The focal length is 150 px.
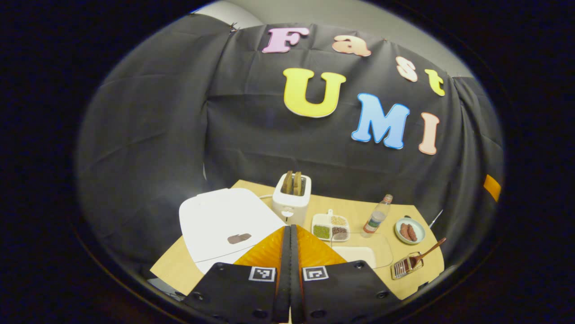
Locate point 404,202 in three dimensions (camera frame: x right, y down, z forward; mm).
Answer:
(891, 330, 795)

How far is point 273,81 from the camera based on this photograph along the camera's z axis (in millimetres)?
716

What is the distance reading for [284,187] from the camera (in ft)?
1.921

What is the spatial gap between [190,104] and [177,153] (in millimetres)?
349

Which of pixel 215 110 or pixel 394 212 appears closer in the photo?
pixel 394 212

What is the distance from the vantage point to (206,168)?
40.43 inches

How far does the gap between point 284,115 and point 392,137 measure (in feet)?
2.199

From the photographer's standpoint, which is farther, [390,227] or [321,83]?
[321,83]

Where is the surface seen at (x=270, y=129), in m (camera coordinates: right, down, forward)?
(-0.108, -0.232, 0.826)

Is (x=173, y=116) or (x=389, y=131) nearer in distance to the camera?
(x=173, y=116)

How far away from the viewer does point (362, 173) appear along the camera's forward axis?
0.804 m

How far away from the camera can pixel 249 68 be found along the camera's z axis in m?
0.700

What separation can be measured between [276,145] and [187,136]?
573 millimetres

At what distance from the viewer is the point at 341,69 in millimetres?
616

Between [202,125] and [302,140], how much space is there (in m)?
0.674

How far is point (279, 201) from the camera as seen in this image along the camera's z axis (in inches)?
20.03

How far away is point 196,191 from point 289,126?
0.813 meters

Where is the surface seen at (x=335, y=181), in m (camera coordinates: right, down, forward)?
(0.297, 0.124, 0.868)

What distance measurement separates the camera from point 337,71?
0.626m

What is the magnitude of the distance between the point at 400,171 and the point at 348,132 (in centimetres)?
47.5

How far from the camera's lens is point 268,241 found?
0.103m

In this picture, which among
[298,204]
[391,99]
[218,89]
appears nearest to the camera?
[298,204]

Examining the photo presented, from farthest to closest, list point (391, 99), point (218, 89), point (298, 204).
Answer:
point (218, 89) → point (391, 99) → point (298, 204)
